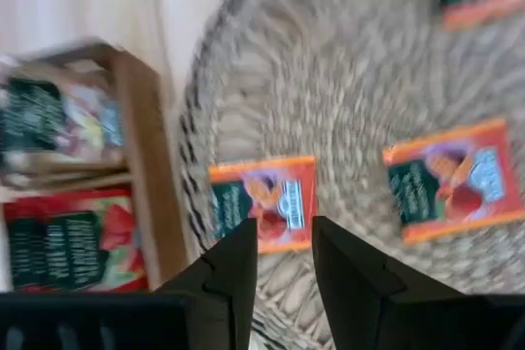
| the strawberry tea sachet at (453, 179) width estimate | 7 cm |
